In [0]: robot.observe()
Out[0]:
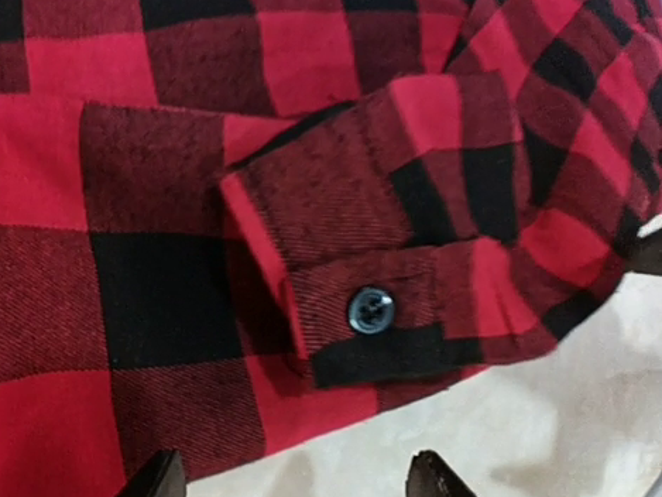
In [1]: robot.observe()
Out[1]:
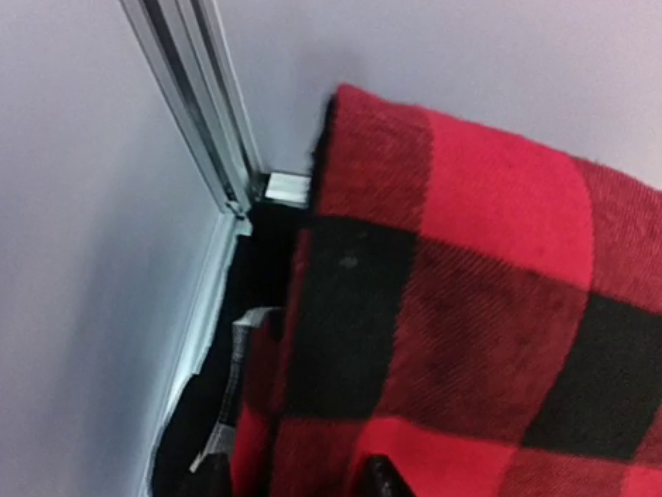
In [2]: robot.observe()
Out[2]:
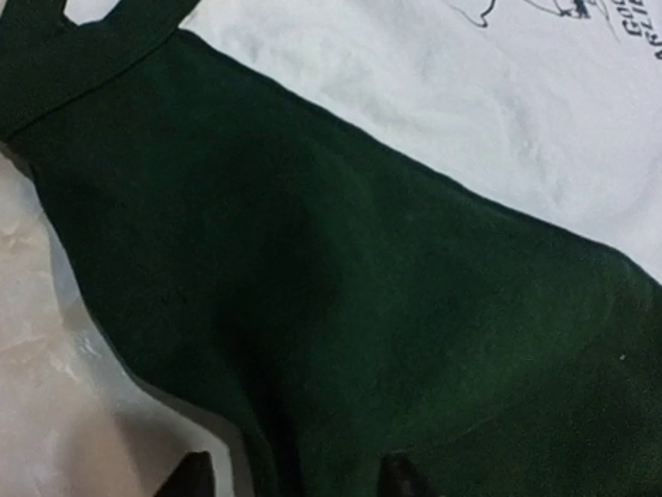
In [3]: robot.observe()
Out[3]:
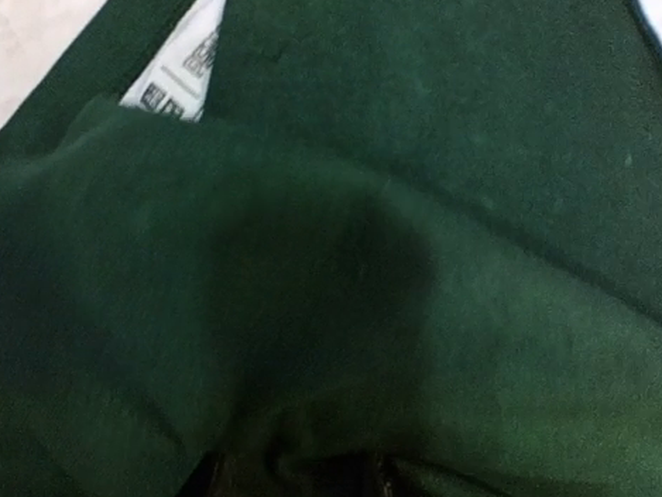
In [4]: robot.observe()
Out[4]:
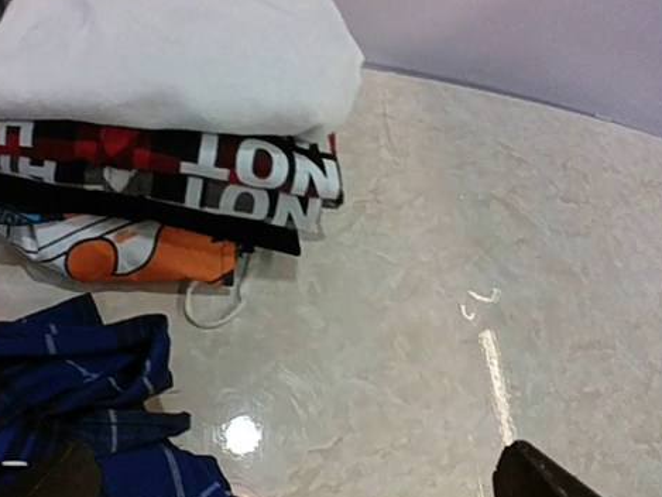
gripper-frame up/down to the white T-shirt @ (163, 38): Up: 7.8 cm
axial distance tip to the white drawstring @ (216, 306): 24.4 cm
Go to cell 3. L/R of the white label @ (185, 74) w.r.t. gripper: Left
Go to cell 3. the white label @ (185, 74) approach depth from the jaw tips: 5.6 cm
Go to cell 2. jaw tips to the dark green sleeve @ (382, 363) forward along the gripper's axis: 3.8 cm
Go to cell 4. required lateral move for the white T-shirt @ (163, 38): Left
